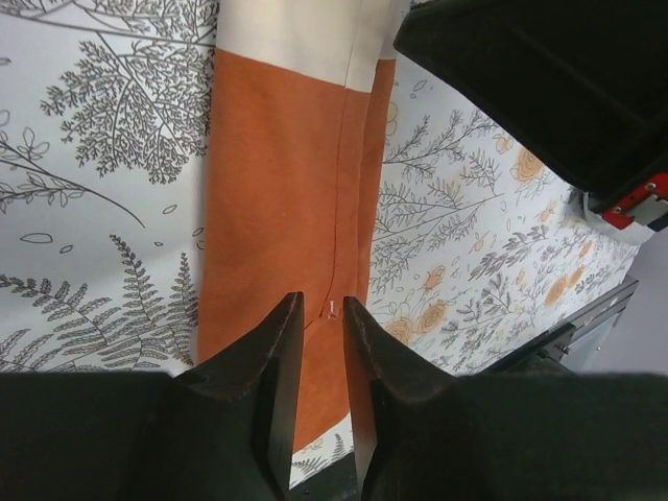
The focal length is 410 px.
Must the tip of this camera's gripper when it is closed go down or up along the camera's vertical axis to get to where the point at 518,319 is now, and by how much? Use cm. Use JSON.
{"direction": "down", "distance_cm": 5.0}

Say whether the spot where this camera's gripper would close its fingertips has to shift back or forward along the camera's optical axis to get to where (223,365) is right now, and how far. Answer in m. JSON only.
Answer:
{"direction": "back", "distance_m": 0.068}

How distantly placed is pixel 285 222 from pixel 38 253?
0.293ft

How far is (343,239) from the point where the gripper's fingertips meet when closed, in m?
0.06

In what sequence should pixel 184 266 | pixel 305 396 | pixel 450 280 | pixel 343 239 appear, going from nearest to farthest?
pixel 184 266
pixel 343 239
pixel 305 396
pixel 450 280

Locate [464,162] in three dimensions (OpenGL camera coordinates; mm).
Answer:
(85, 56, -250)

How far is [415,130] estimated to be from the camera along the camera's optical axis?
0.702ft

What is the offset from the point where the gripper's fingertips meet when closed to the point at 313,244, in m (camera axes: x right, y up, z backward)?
(-0.004, 0.022, -0.041)

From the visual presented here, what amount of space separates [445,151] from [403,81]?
5.6 cm

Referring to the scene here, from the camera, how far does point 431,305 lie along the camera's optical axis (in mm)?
304

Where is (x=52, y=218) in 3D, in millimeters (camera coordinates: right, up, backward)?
(-91, 12, -134)

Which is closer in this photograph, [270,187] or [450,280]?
[270,187]

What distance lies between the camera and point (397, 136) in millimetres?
208

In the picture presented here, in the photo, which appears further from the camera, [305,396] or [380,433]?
[305,396]

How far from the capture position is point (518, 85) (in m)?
0.13

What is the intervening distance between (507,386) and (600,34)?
0.397ft

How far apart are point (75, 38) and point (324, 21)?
0.264 ft

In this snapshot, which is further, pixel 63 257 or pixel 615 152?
pixel 63 257

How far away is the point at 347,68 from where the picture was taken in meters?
0.16

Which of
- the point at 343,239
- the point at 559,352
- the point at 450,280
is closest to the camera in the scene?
the point at 343,239

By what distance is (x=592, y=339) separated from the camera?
0.64 metres

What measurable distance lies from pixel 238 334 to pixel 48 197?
9.6 centimetres

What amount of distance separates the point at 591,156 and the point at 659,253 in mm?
638

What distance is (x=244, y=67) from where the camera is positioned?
0.14m

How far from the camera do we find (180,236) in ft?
0.54

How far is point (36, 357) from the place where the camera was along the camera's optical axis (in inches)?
5.97

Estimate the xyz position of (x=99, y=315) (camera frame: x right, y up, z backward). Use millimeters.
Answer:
(-89, -24, -159)
